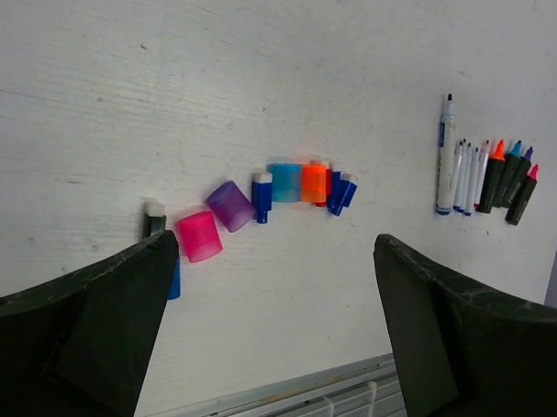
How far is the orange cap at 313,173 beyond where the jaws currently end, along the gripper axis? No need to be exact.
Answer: Approx. 12 cm
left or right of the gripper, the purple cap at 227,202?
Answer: Left
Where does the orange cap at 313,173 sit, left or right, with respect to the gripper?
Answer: Right
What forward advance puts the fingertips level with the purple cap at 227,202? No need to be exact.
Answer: Approx. 8 cm
